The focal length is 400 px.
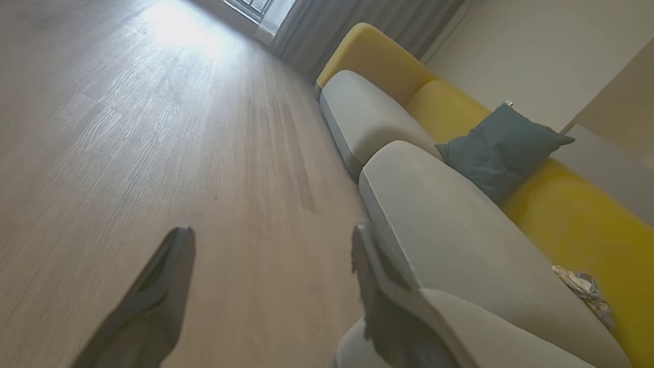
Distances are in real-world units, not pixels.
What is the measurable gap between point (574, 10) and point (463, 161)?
56.37 inches

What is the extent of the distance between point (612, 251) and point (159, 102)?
1.658 meters

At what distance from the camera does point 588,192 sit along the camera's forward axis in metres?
1.625

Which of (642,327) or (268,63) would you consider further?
(268,63)

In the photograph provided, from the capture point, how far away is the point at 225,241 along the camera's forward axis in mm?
1010

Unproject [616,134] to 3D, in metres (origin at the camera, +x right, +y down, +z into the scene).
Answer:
(1.556, -0.265, 2.285)

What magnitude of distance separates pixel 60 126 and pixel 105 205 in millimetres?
289

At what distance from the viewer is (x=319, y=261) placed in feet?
4.002

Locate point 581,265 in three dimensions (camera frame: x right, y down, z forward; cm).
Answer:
(89.3, 28.8, 148.5)

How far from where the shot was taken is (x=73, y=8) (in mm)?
1568

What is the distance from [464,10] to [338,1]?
3.667 ft

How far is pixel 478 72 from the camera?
10.123 ft

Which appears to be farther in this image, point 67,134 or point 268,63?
point 268,63

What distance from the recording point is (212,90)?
182.0 centimetres

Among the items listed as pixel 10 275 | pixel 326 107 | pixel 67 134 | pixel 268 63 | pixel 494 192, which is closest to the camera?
pixel 10 275

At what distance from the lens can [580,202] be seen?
63.62 inches

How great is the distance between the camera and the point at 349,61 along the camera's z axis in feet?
9.462

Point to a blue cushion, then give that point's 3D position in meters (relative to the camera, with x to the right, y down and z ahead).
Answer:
[503, 149], at (0.792, -0.155, 1.900)
